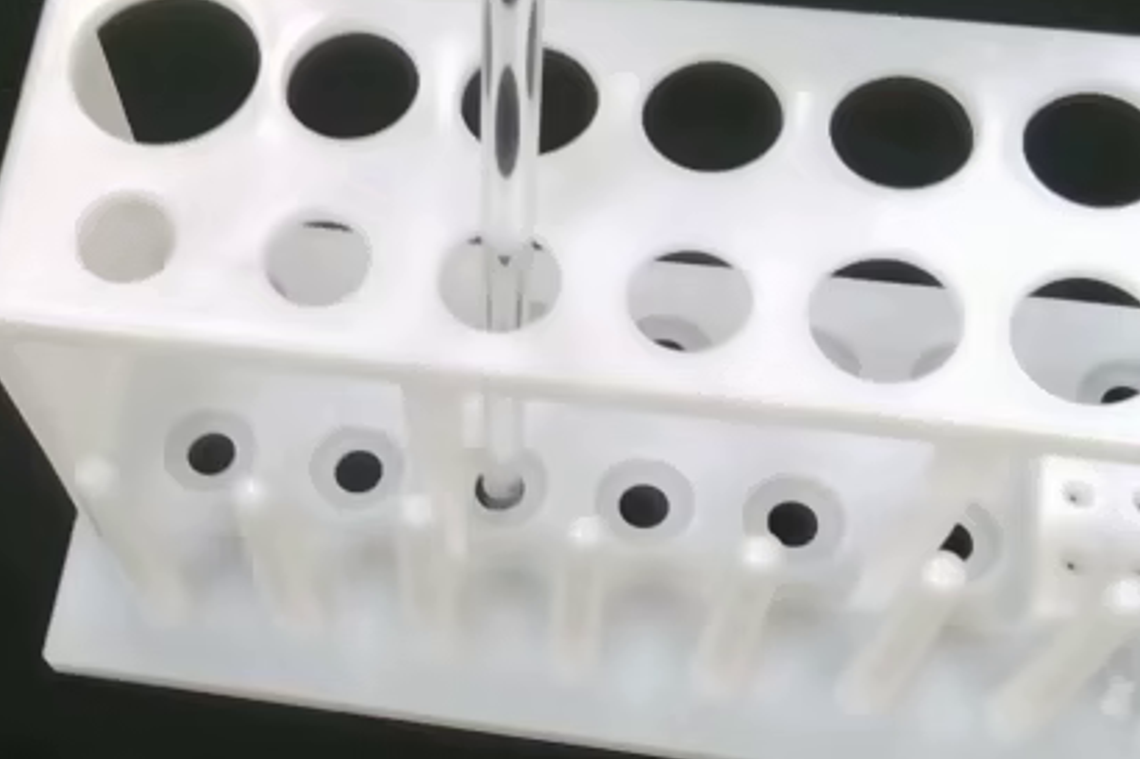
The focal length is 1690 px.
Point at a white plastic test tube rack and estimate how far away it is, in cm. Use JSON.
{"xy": [221, 318], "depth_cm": 25.6}
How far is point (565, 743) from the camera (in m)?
0.320
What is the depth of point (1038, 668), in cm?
28.3
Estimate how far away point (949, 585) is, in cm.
25.4
